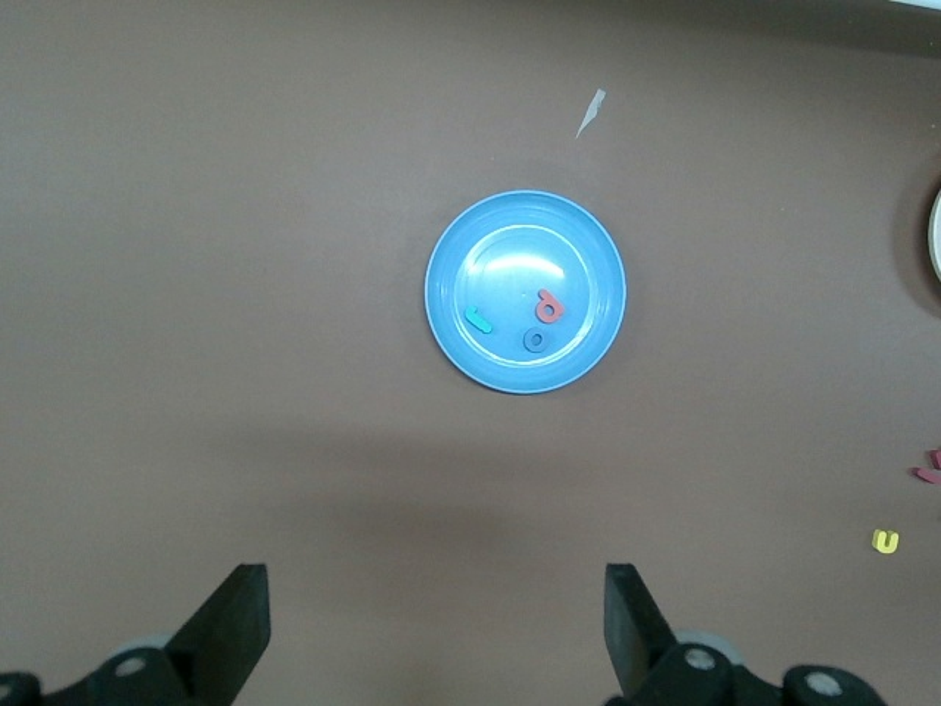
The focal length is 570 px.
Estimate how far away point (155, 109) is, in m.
0.545
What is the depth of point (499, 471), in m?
0.595
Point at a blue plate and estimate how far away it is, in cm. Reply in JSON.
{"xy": [515, 271], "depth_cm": 57.4}
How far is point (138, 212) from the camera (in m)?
0.552
